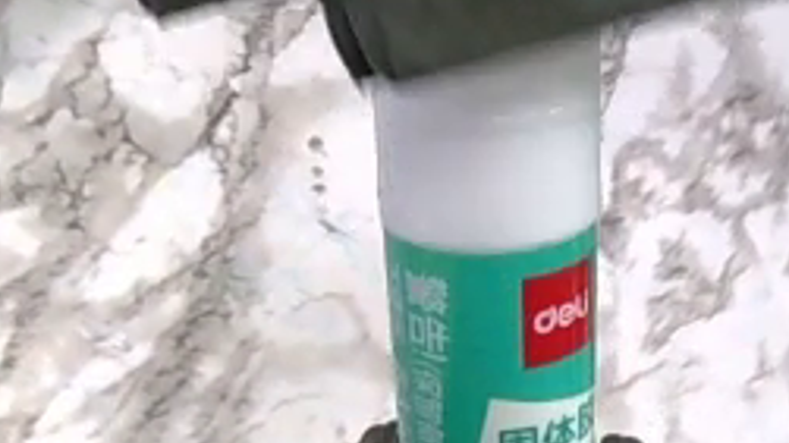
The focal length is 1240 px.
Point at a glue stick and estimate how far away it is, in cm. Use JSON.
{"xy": [488, 149], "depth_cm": 10.0}
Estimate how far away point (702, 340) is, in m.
0.558
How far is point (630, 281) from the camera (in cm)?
54.8
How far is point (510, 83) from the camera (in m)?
0.098
